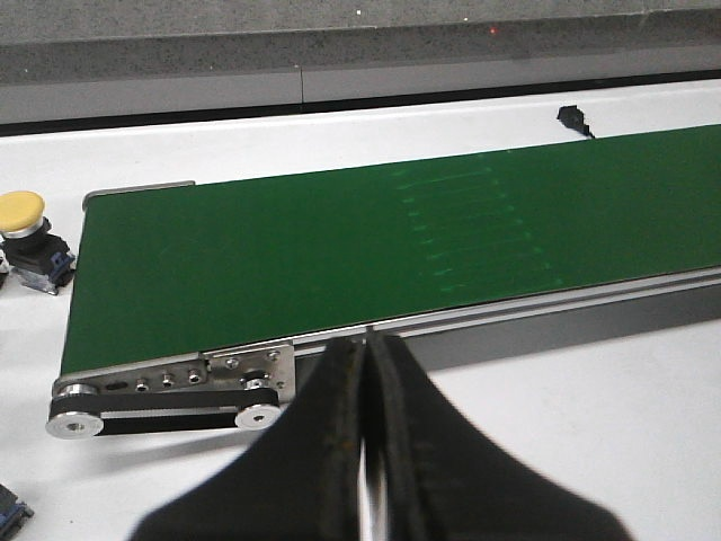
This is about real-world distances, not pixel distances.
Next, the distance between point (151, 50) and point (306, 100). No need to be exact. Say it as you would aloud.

Sixteen centimetres

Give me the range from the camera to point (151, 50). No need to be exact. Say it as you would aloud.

Fifty-three centimetres

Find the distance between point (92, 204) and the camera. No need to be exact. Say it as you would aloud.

Forty centimetres

